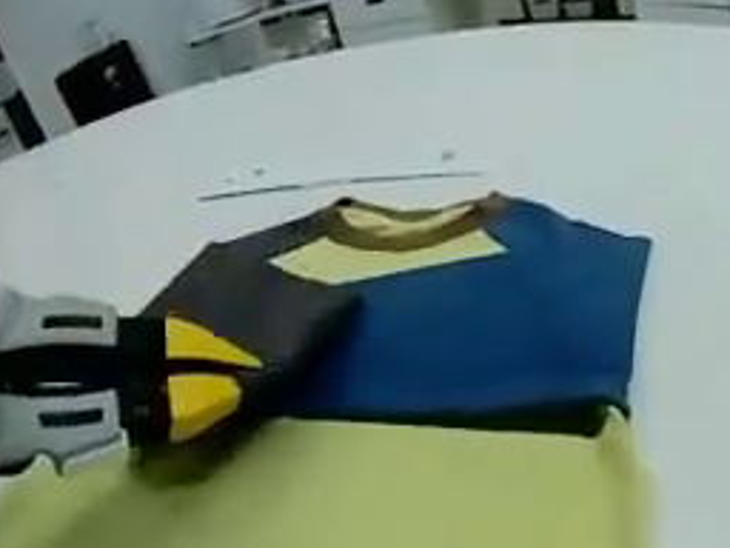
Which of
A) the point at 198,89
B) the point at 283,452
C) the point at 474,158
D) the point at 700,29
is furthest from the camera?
the point at 198,89

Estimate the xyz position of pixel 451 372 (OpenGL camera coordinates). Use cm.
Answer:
(4.2, -4.7, -28.7)

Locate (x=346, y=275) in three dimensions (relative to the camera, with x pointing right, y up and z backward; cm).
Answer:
(-1.2, -0.1, -39.3)

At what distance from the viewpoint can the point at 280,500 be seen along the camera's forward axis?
0.249 m

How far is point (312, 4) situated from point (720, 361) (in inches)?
95.86

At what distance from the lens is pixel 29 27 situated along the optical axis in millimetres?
2734

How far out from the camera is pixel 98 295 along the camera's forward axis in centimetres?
49.9

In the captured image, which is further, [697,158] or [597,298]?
[697,158]

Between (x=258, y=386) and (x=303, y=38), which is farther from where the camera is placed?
(x=303, y=38)

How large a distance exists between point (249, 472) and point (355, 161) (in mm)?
371

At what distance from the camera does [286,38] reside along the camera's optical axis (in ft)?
10.374

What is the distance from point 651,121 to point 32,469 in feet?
1.885

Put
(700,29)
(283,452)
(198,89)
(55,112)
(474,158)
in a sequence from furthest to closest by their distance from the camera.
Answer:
(55,112) → (198,89) → (700,29) → (474,158) → (283,452)

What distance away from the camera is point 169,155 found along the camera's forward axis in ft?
2.713

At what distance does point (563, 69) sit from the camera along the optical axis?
692 mm

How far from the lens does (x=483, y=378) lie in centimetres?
27.7

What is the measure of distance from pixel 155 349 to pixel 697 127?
49.1cm

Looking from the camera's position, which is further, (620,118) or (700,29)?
(700,29)

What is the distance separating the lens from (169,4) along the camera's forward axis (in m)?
2.839

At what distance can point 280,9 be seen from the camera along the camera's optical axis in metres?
2.436

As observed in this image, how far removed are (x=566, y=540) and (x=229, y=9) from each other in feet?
8.967

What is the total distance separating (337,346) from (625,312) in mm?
156

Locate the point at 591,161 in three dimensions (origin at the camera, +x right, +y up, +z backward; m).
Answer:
(0.179, 0.098, -0.458)
